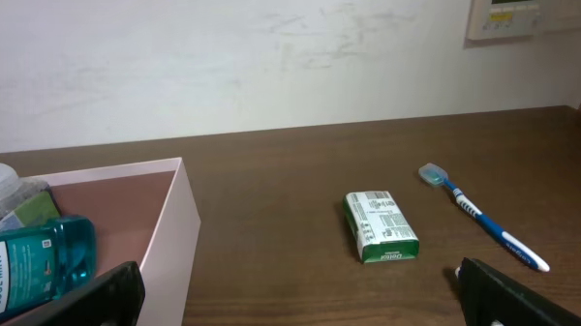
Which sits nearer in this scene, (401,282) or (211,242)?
(401,282)

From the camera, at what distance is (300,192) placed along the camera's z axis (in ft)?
1.412

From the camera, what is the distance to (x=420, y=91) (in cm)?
60.7

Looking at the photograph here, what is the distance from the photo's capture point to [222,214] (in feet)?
1.322

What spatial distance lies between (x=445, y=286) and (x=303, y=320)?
133 mm

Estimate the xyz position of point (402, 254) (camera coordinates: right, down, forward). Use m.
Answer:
(0.110, 0.090, 0.307)

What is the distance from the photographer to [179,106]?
23.75 inches

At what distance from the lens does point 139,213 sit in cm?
37.0

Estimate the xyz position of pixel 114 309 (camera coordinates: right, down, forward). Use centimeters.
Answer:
(-4.6, 3.8, 8.2)

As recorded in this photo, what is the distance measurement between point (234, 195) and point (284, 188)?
0.227 feet

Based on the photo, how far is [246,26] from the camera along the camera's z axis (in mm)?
541

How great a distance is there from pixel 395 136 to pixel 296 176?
0.690 ft

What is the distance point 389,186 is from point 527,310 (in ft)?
1.217

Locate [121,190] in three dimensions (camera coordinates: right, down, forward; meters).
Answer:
(-0.189, 0.030, 0.351)

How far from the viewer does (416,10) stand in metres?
0.538

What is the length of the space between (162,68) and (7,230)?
37.8 centimetres

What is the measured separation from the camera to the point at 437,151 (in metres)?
0.501

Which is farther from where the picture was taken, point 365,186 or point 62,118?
point 62,118

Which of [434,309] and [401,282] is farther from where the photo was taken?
[401,282]

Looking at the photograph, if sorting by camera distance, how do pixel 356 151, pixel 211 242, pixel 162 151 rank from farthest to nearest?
pixel 162 151 → pixel 356 151 → pixel 211 242

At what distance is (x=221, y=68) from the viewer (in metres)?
0.573

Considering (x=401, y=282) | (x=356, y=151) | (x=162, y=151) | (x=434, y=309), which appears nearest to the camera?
(x=434, y=309)

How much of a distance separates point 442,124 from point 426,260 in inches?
14.22
